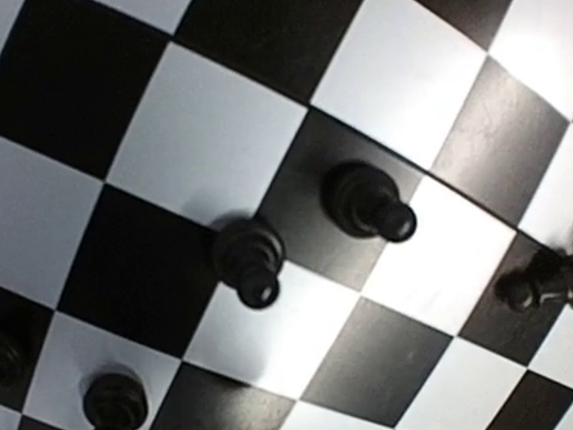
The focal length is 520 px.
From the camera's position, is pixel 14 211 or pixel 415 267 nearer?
pixel 14 211

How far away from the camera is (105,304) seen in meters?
0.11

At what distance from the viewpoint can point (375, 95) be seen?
10.9 cm

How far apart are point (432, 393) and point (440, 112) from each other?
0.246 ft

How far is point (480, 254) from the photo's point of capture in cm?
12.4

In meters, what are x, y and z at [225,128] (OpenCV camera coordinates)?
(-0.012, -0.018, 0.105)

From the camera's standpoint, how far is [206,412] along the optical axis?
120 mm

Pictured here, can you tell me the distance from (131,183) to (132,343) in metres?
0.04

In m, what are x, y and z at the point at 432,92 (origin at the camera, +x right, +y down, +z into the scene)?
(0.033, -0.028, 0.112)

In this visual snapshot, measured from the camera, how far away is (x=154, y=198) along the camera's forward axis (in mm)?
105

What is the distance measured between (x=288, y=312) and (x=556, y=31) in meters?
0.10

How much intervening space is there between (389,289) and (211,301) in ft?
0.14

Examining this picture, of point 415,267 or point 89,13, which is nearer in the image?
point 89,13

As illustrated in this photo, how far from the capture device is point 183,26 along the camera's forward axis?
9.8 cm

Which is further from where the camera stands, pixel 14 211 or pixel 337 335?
pixel 337 335

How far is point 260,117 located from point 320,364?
6.1cm

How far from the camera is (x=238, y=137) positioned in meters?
0.11

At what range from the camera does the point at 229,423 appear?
0.401ft

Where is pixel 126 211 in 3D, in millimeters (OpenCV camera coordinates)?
(-33, -1, 105)

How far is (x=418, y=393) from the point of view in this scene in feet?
0.43

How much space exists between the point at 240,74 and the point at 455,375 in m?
0.10
